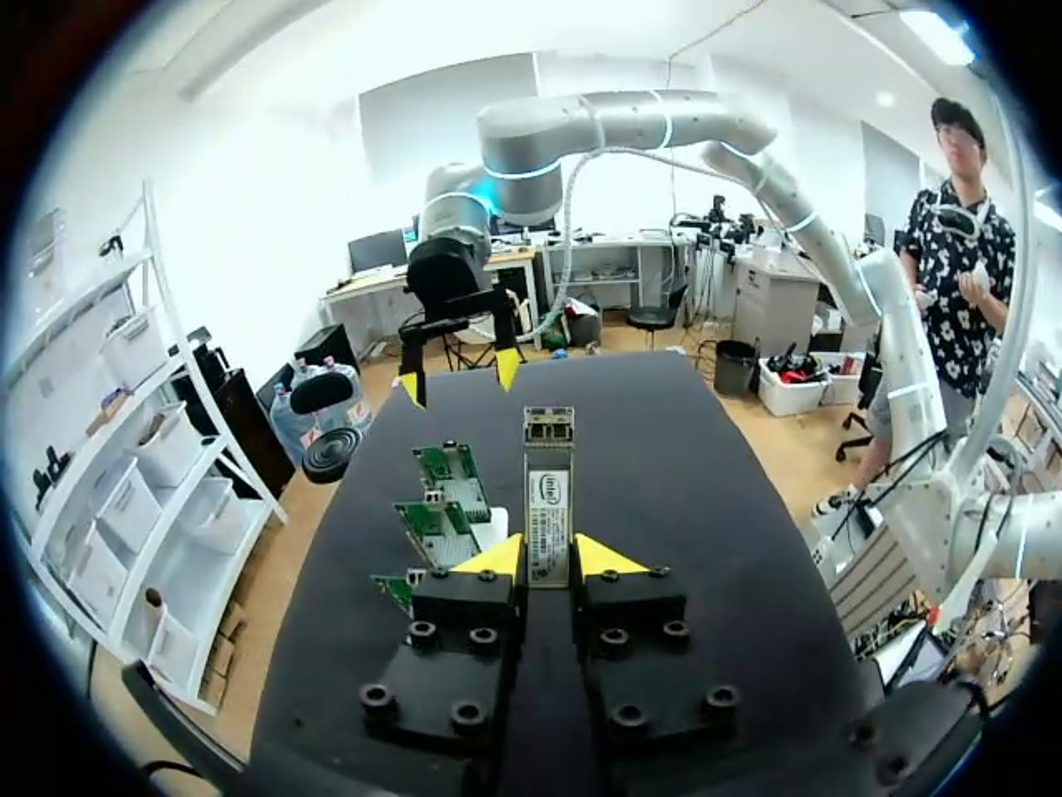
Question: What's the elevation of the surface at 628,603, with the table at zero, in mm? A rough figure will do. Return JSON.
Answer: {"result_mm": 284}

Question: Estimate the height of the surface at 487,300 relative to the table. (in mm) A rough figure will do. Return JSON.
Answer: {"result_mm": 263}

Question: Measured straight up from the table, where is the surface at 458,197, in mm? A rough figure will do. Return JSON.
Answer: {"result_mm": 383}

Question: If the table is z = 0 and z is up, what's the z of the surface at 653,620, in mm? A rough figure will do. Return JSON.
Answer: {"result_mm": 279}

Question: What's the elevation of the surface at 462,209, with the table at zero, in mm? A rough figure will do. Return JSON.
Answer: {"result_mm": 365}

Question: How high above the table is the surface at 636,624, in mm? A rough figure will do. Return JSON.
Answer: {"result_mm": 279}

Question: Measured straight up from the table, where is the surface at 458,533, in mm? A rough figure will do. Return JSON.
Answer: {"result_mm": 109}

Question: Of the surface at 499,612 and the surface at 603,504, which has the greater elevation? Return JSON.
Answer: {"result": "surface at 499,612"}

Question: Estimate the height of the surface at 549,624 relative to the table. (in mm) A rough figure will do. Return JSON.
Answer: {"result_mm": 0}

